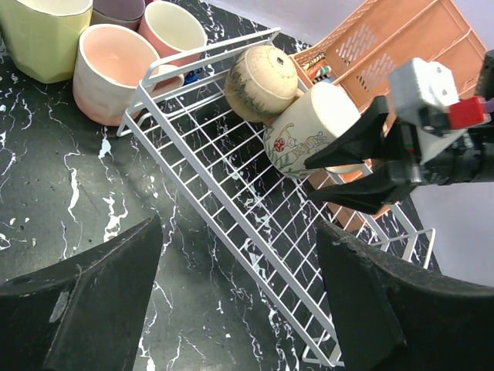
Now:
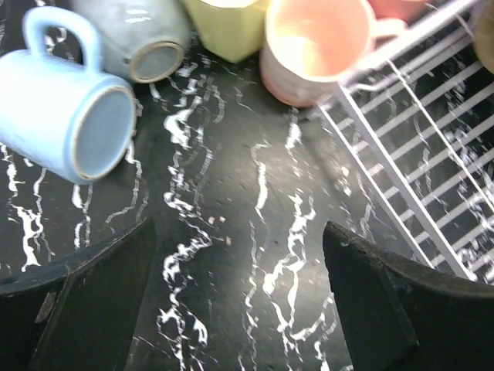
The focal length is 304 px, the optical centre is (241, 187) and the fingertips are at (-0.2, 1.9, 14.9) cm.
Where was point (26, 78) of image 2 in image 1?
out of view
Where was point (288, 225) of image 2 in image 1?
[103, 224]
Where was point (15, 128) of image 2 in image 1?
out of view
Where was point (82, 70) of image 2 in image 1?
out of view
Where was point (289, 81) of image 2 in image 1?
[100, 89]
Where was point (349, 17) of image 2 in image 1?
[145, 57]
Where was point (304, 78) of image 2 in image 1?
[114, 84]
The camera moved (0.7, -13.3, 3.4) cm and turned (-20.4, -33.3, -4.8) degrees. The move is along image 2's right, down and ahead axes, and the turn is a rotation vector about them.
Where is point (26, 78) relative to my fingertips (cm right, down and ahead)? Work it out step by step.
Same point in image 1: out of view, so can't triangulate
Estimated depth ≈ 22.5 cm
Right of the camera ≈ -16.2 cm
Down from the camera ≈ -8.2 cm
Offset = (right, down, depth) - fingertips = (-16.2, -8.2, 22.5) - (-0.2, 1.9, 14.9) = (-16.0, -10.1, 7.6) cm
Between the fingers? no
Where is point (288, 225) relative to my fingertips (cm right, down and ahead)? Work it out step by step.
Same point in image 1: (103, 224)
Lens distortion: small
With the camera's turn undone = (103, 224) rotated by (20.4, 33.3, 4.8) degrees = (291, 109)
Disparity in y = 109 - 225 = -116 px
Pixels from centre = 109 - 187 = -78 px
Depth = (focal length * move down - pixels from centre * move ahead) / disparity = (304 * (-13.3) - (-78) * 3.4) / (-116) = (-4043.2 - (-265.2)) / (-116) = -3778 / (-116) = 32.6 cm
Right of the camera = (x - centre x) * depth / focal length = (288 - 241) * 32.6 / 304 = 5.0 cm
Down from the camera = (y - centre y) * depth / focal length = (225 - 187) * 32.6 / 304 = 4.1 cm
Offset = (right, down, depth) - fingertips = (5.0, 4.1, 32.6) - (-0.2, 1.9, 14.9) = (5.2, 2.2, 17.7) cm
Between the fingers? no
